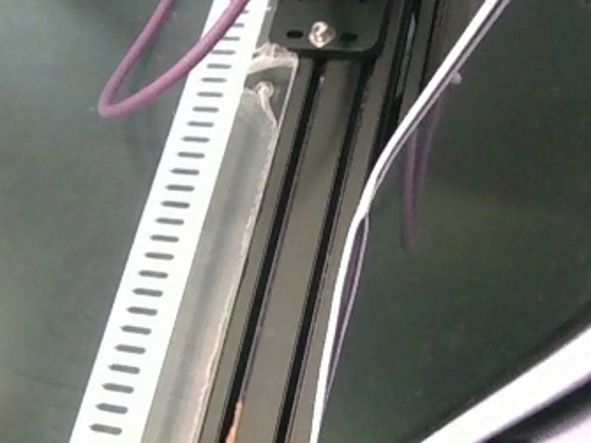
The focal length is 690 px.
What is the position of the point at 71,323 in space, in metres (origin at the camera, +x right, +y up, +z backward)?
(-0.126, -0.059, -0.400)

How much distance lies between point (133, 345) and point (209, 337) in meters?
0.044

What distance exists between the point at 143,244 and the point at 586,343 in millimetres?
378

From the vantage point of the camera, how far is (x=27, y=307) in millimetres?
412

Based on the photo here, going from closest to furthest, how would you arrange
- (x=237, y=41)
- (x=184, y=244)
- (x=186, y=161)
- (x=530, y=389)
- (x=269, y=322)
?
1. (x=530, y=389)
2. (x=269, y=322)
3. (x=184, y=244)
4. (x=186, y=161)
5. (x=237, y=41)

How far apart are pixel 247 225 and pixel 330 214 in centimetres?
4.8

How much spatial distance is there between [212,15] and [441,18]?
152 millimetres

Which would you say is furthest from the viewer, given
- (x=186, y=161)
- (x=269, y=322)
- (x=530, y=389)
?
(x=186, y=161)

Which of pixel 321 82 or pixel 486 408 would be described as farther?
pixel 321 82

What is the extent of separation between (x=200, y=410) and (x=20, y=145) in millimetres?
224

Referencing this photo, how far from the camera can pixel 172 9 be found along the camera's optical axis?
490 millimetres

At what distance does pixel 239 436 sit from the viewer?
34.7cm

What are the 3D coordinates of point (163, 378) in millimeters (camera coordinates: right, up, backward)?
(-70, -84, -371)

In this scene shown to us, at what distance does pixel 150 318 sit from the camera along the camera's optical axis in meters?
0.389

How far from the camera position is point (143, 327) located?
1.270 feet

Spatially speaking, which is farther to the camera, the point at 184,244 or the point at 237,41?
the point at 237,41

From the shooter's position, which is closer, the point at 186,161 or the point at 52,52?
the point at 186,161

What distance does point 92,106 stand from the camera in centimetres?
46.9

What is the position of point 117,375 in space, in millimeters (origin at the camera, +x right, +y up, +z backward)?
(-96, -83, -378)

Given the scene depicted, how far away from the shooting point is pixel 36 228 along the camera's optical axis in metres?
0.436

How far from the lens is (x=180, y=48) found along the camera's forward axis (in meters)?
0.473

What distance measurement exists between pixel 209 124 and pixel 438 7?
6.34 inches

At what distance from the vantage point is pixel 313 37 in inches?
17.05
